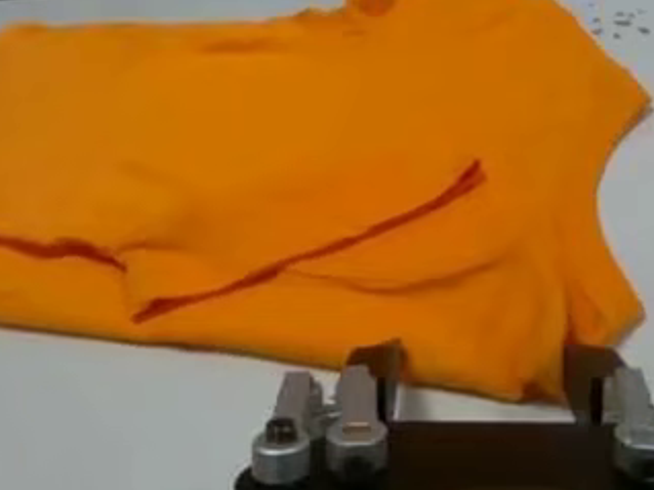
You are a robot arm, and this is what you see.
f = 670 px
> How much farther than the spot at pixel (138,249) is the spot at pixel (31,179) from the camera? Give it in millimeters. No need to be exact. Return JSON.
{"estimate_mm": 77}
> Who's farther from the camera here, the spot at pixel (144,406) or the spot at pixel (111,56)? Return JSON.
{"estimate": "spot at pixel (111,56)"}
> What is the true 3D distance from the spot at pixel (138,249) to the spot at pixel (31,179)? Give it in millimeters. No need to be exact. Return JSON.
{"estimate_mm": 115}
> Identify whichever of the spot at pixel (642,17) and the spot at pixel (411,21) lies farther from the camera. Return JSON.
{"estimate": "spot at pixel (411,21)"}
